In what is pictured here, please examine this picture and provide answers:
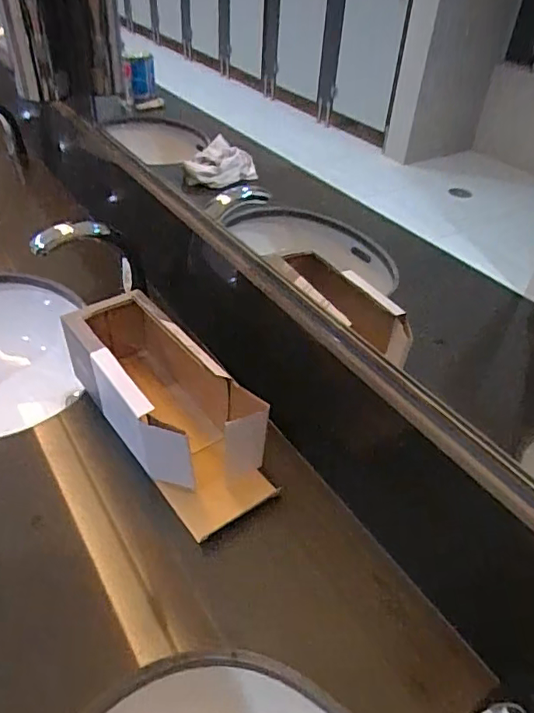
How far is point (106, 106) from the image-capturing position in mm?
1720

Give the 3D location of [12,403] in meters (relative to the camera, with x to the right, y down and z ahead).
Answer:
(-0.491, 0.091, 1.039)

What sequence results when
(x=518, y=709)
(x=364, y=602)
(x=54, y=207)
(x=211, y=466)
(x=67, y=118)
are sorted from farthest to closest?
(x=54, y=207), (x=67, y=118), (x=211, y=466), (x=364, y=602), (x=518, y=709)

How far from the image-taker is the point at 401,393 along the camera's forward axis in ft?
1.728

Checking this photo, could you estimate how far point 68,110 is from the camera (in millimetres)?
1134

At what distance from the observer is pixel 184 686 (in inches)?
23.79

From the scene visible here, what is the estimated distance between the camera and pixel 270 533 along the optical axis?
66.4 cm

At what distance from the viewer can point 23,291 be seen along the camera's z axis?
1.031 m

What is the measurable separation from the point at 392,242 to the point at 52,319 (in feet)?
2.718

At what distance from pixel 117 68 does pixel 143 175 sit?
0.275 m

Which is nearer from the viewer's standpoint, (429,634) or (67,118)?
(429,634)

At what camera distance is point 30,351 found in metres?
1.055

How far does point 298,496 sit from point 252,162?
1061mm

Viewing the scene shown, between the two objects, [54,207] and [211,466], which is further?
[54,207]

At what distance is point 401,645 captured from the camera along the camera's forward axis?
1.870 ft

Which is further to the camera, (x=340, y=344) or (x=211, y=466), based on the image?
(x=211, y=466)

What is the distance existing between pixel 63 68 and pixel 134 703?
42.62 inches

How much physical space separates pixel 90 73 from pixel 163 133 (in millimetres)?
940

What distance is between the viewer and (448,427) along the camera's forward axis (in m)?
0.495

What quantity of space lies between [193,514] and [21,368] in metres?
0.577

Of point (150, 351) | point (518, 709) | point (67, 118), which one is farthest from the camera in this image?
point (67, 118)

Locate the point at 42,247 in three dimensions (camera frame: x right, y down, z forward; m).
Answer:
(-0.358, -0.173, 0.861)

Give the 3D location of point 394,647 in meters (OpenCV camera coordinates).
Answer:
(0.134, 0.306, 0.571)
